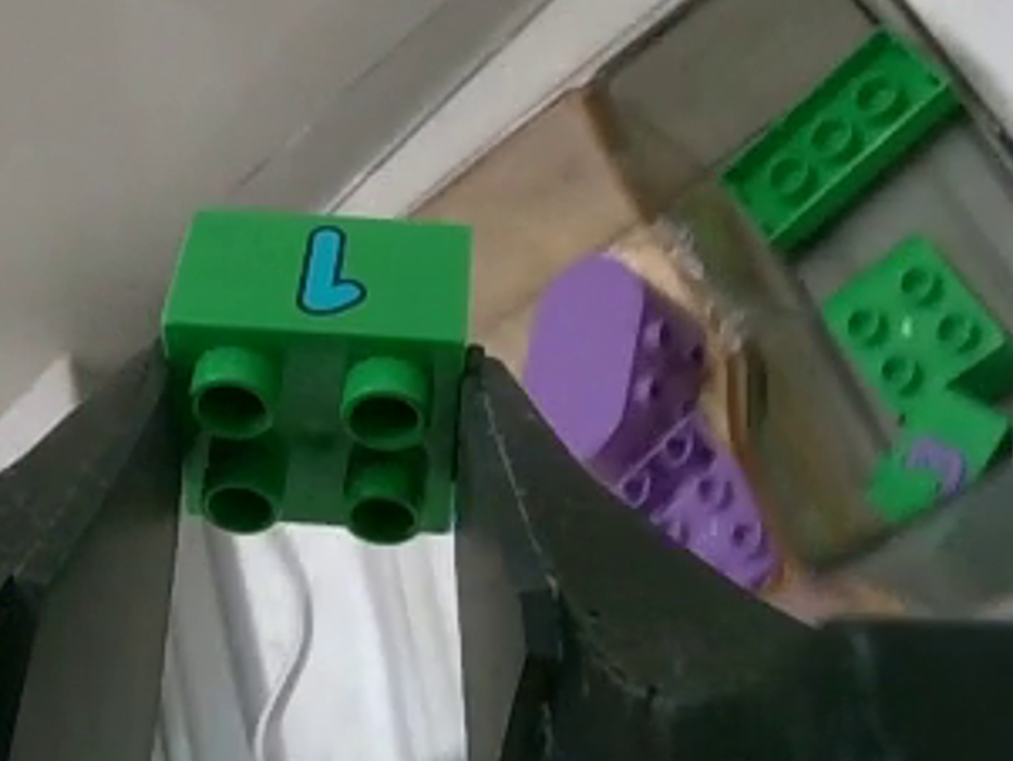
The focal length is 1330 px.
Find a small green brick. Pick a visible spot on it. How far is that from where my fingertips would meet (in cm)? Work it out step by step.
Where the fingertips would meet: at (317, 386), depth ~ 14.9 cm
Small green brick: at (920, 335), depth ~ 31.2 cm
Ahead = object depth - fingertip depth = 31.2 - 14.9 = 16.3 cm
Right of the fingertips ~ 13.6 cm
Down from the fingertips ~ 0.9 cm
Distance = sqrt(ahead**2 + right**2 + down**2) = sqrt(16.3**2 + 13.6**2 + 0.9**2) = 21.2 cm
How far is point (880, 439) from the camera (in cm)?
32.0
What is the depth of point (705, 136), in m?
0.390
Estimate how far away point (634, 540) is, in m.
0.091
